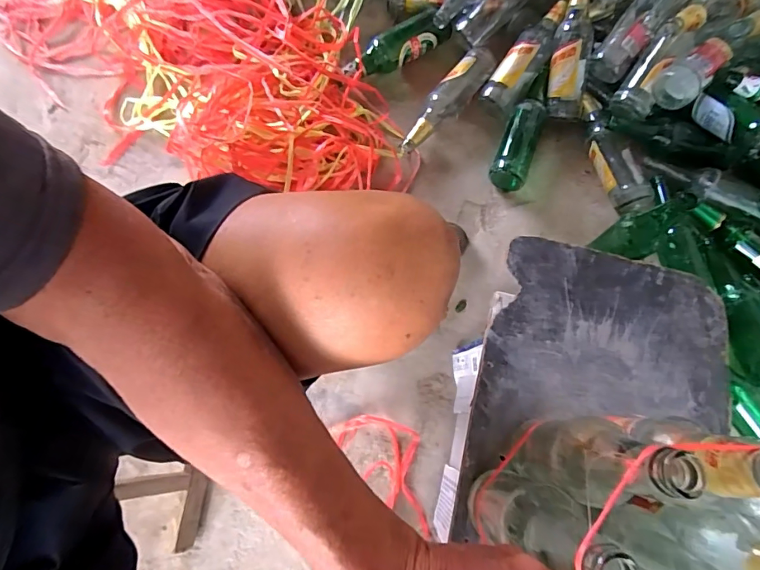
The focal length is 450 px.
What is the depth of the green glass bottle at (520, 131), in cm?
84.0
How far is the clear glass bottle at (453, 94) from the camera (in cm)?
83.8
